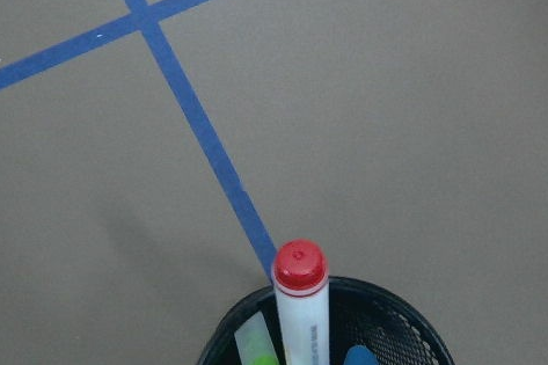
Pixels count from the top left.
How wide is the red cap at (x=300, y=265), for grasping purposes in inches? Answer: 0.6in
